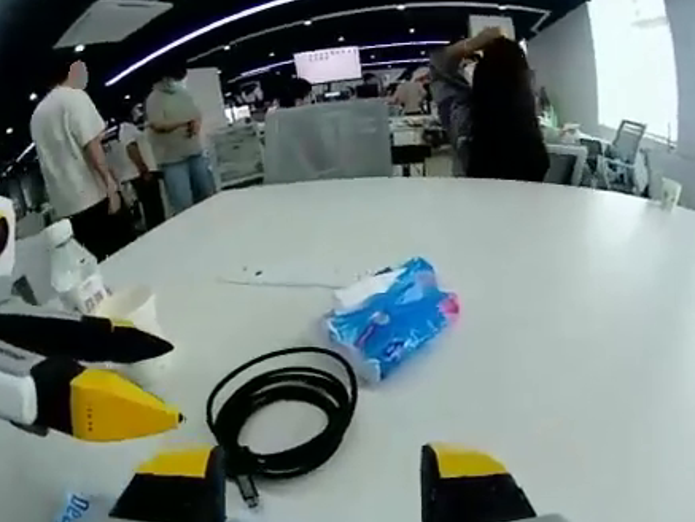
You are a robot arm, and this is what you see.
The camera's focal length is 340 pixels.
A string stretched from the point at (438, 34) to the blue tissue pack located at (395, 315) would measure 649.0 centimetres.
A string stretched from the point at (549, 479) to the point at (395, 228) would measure 48.3 centimetres.
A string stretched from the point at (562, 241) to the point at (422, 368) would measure 39.6 centimetres.
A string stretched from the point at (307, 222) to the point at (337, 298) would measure 42.6 centimetres.
